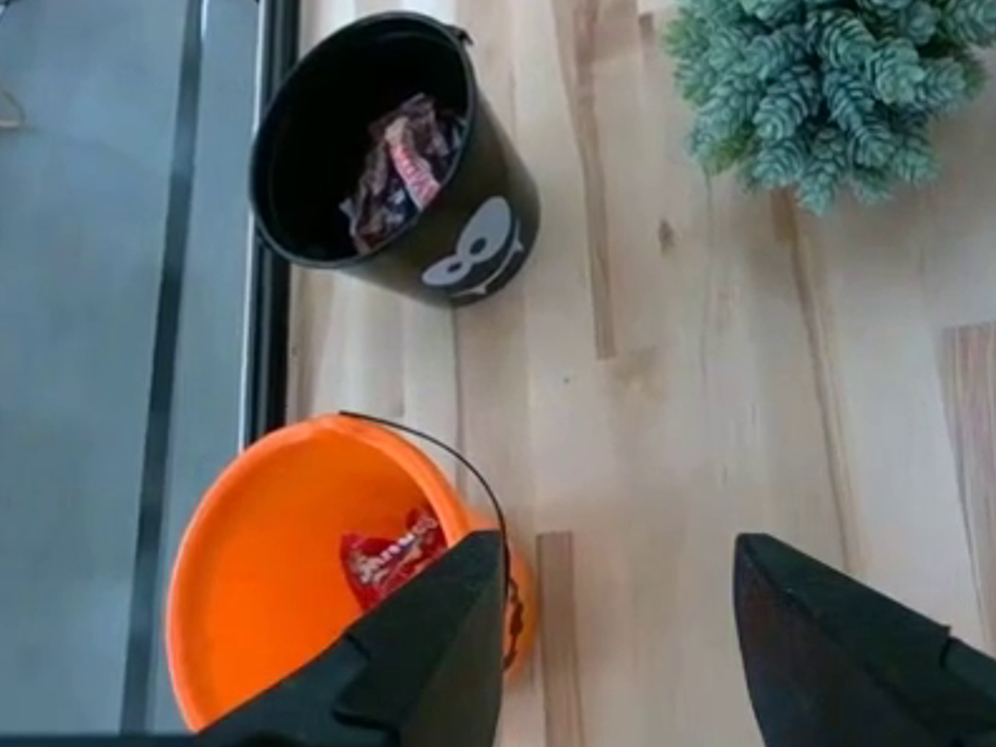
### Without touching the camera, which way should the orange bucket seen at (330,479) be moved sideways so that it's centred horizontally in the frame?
Right.

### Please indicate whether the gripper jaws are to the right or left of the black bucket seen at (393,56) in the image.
Right.

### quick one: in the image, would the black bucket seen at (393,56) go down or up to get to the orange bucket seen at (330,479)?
Down.

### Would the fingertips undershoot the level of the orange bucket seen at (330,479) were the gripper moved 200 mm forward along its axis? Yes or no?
Yes.

